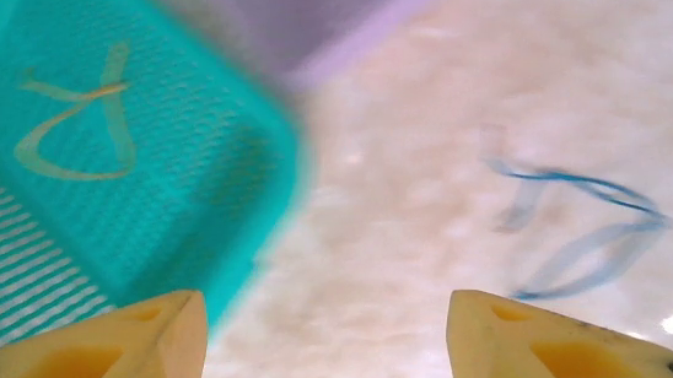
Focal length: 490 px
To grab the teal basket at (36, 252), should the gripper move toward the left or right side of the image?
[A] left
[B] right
A

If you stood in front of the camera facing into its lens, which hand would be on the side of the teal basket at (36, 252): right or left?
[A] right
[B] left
A

